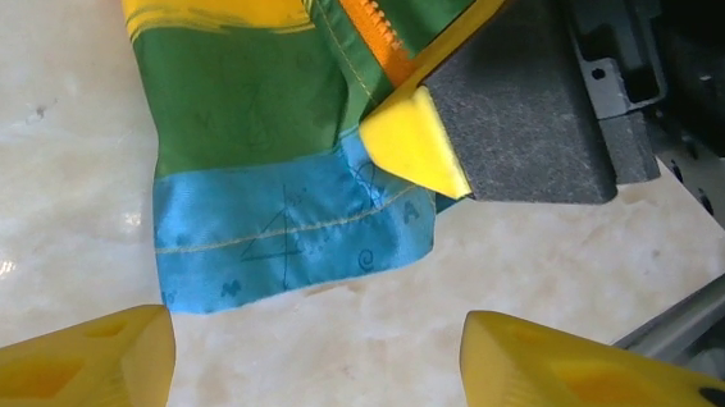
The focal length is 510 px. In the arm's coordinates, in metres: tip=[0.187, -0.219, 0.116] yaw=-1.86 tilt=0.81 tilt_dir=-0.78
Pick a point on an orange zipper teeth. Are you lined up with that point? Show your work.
Orange zipper teeth: at (372, 24)
Where the gripper would land if it went straight down: (218, 308)
Gap right in the image ~ 0.032 m
Gap up in the image ~ 0.083 m
Image right, in the arm's axes = (cos(yaw), sin(yaw)) = (cos(-1.86), sin(-1.86)) = (-0.285, -0.958)
Image up, in the arm's axes = (-sin(yaw), cos(yaw)) = (0.958, -0.285)
Move = gap right * image right + gap up * image up = 0.032 * (-0.285, -0.958) + 0.083 * (0.958, -0.285) = (0.070, -0.054) m
Goal = tip + move = (0.187, -0.219) + (0.070, -0.054) = (0.257, -0.273) m
Length of the move = sqrt(0.070**2 + (-0.054)**2) = 0.088 m
Lined up (within 0.02 m)? 0.088 >= 0.02, so no
